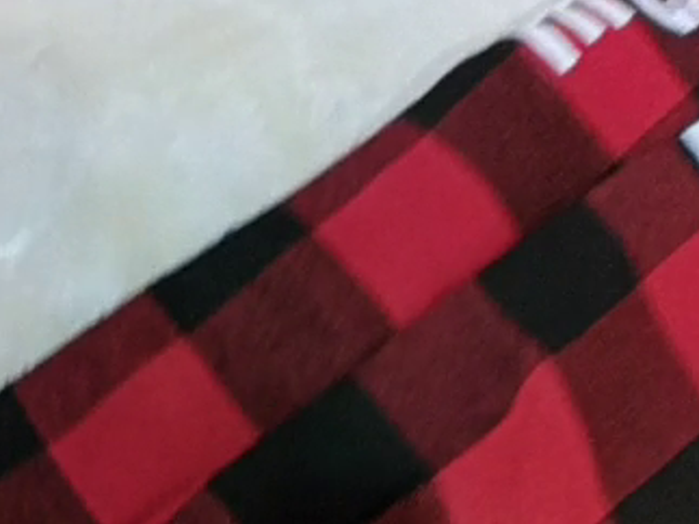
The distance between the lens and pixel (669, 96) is 19.3 cm.
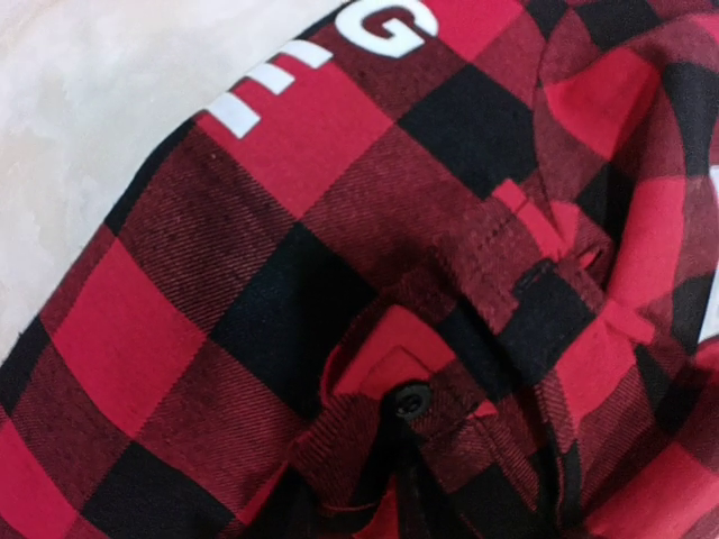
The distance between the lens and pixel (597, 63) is 10.2 cm.
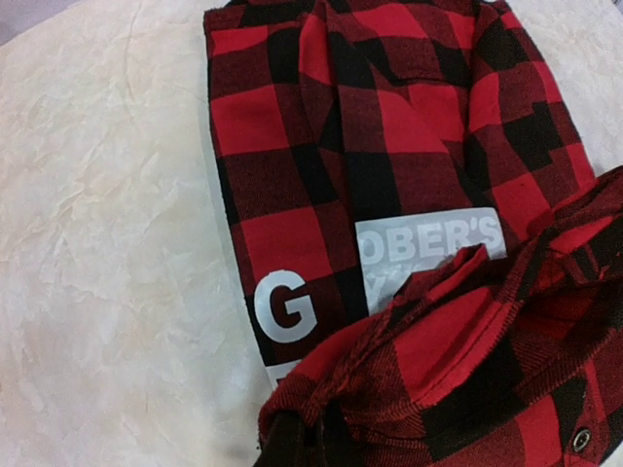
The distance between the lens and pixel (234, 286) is 17.1 cm.
